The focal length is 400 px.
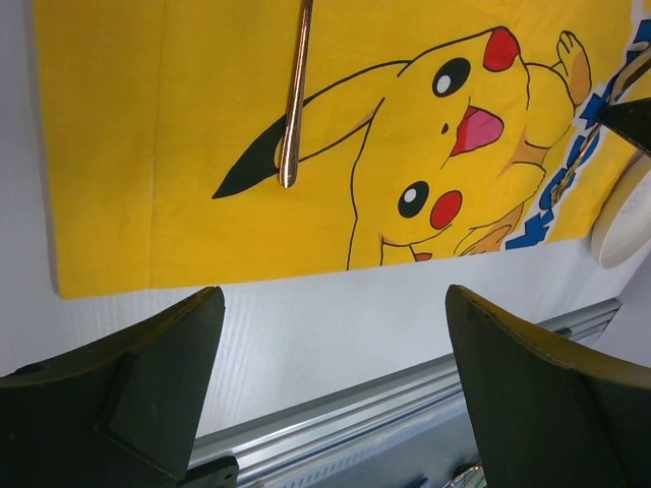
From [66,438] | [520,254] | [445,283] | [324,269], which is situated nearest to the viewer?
[66,438]

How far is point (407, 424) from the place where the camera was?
1.698ft

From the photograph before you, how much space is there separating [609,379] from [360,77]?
195 millimetres

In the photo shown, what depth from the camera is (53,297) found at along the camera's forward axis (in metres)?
0.19

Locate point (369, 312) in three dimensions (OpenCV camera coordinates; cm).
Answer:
(3.4, 5.9, 34.7)

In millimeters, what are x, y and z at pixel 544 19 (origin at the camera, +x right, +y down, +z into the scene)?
(145, -153, 267)

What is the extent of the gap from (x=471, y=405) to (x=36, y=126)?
0.618 feet

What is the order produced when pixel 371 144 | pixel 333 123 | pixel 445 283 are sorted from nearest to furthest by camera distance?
pixel 333 123
pixel 371 144
pixel 445 283

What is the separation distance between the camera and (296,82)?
20.0 centimetres

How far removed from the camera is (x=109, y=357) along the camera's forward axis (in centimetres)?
8.1

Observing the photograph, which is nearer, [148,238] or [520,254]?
[148,238]

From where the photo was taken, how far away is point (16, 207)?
0.17m

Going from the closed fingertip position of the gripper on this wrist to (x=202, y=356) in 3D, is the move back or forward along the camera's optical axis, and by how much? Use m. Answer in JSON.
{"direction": "back", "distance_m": 0.023}

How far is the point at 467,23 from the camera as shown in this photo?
0.23 meters

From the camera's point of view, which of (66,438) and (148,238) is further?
(148,238)

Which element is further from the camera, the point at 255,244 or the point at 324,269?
the point at 324,269

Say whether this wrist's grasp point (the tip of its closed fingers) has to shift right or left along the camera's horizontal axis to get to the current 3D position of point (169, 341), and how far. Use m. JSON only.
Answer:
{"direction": "left", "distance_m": 0.043}

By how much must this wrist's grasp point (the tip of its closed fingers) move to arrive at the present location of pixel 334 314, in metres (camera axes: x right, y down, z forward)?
(0.002, 0.037, 0.172)

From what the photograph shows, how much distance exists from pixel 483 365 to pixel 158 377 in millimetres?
86

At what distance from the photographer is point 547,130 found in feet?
1.11

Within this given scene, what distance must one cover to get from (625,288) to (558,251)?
44.0 cm

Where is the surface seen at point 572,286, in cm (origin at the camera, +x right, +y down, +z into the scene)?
(36.4, 6.2, 59.4)

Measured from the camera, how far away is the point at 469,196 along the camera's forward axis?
331 millimetres

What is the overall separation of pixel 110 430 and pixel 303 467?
409 millimetres

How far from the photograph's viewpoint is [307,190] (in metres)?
0.24

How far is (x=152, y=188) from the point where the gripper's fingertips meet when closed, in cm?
10.7

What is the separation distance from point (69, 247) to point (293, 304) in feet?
0.48
